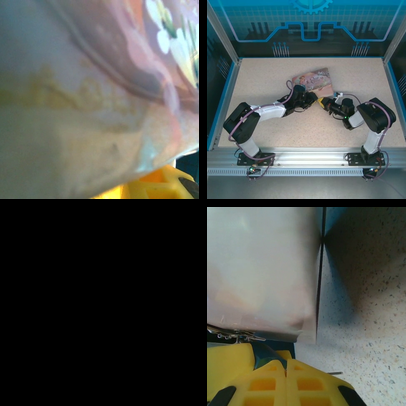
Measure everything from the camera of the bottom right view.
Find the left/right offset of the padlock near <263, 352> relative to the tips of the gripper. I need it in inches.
0.6 inches left

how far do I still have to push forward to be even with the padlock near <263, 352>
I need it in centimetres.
approx. 1.0 centimetres

